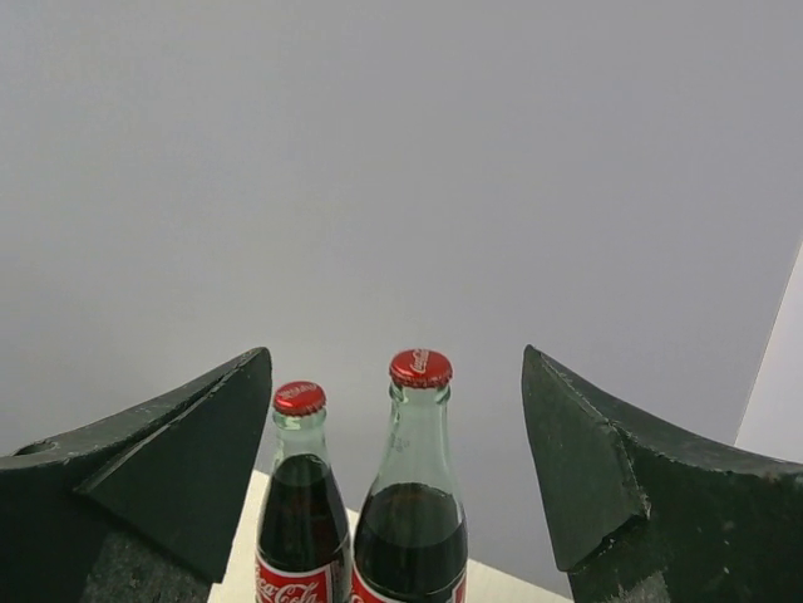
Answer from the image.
please estimate depth for the Coca-Cola bottle seen at (410,543)
A rough figure will do. Tell me briefly.
Close to 236 mm.
I need the width of the red cap seen at (419,369). A rough figure will do. Tell me briefly.
About 27 mm.
How far is the red cap seen at (419,369) from where the picture was taken? A rough figure will do. Tell me briefly.
It's roughly 219 mm from the lens.
